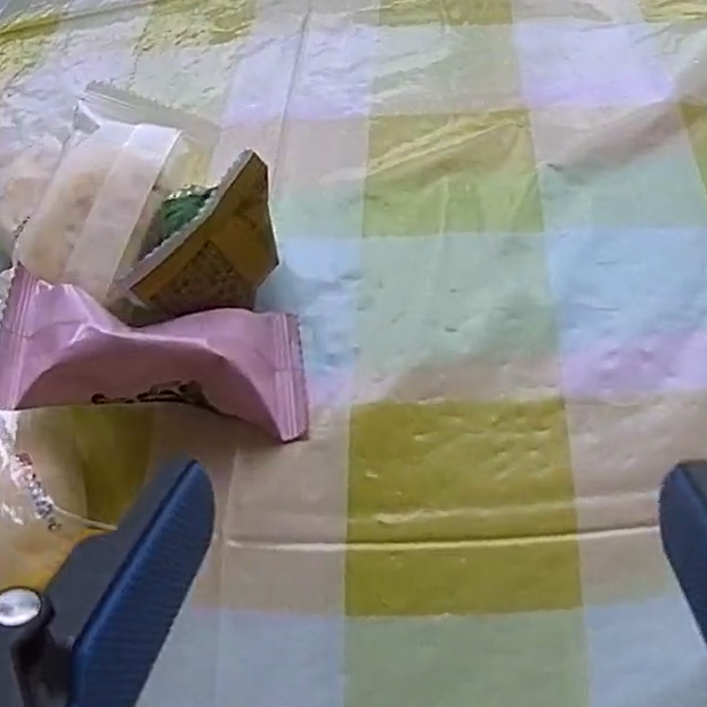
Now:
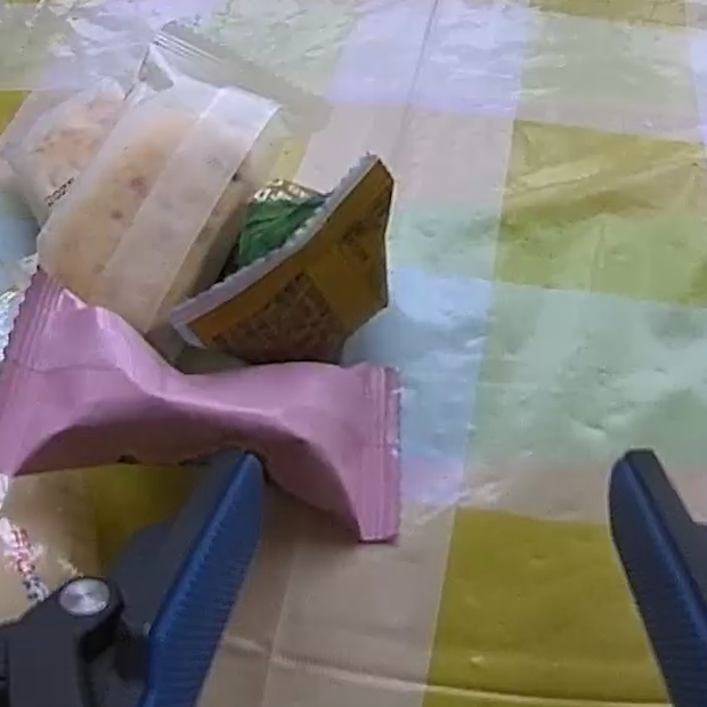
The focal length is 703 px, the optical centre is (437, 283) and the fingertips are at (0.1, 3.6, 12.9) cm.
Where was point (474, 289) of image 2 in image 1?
[348, 246]
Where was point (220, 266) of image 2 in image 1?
[150, 246]
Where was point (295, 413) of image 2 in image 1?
[219, 341]
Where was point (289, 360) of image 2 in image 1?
[209, 309]
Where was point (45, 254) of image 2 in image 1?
[21, 258]
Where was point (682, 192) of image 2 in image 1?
[510, 148]
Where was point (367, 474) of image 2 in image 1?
[280, 392]
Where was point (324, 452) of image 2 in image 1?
[245, 372]
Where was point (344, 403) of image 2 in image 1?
[256, 336]
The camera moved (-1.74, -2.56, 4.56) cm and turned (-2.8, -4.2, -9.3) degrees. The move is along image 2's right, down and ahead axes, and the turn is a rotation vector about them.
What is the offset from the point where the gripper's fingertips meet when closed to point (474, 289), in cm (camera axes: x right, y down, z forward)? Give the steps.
Match in image 1: (348, 246)
Lens distortion: small
With the camera's turn undone = (348, 246) rotated by (2.8, 4.2, 9.3) degrees = (409, 202)
Parallax in y = 202 - 289 = -87 px
Pixels from centre = 202 - 283 = -81 px
Depth = (focal length * move down - pixels from centre * move ahead) / parallax = (703 * (-2.56) - (-81) * 4.56) / (-87) = (-1799.68 - (-369.36)) / (-87) = -1430.32 / (-87) = 16.4 cm
Right of the camera = (x - centre x) * depth / focal length = (474 - 437) * 16.4 / 703 = 0.9 cm
Down from the camera = (y - centre y) * depth / focal length = (289 - 283) * 16.4 / 703 = 0.1 cm
Offset = (right, down, depth) - fingertips = (0.9, 0.1, 16.4) - (0.1, 3.6, 12.9) = (0.8, -3.5, 3.5) cm
If I closed now, would that point be between the fingertips? no
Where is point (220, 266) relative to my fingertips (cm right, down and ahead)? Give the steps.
Match in image 1: (150, 246)
Lens distortion: noticeable, but triangulation still works here
With the camera's turn undone = (150, 246) rotated by (2.8, 4.2, 9.3) degrees = (219, 172)
Parallax in y = 172 - 266 = -94 px
Pixels from centre = 172 - 283 = -111 px
Depth = (focal length * move down - pixels from centre * move ahead) / parallax = (703 * (-2.56) - (-111) * 4.56) / (-94) = (-1799.68 - (-506.16)) / (-94) = -1293.52 / (-94) = 13.8 cm
Right of the camera ≈ -4.4 cm
Down from the camera ≈ -0.3 cm
Offset = (right, down, depth) - fingertips = (-4.4, -0.3, 13.8) - (0.1, 3.6, 12.9) = (-4.5, -3.9, 0.9) cm
If I closed now, would that point be between the fingertips? no
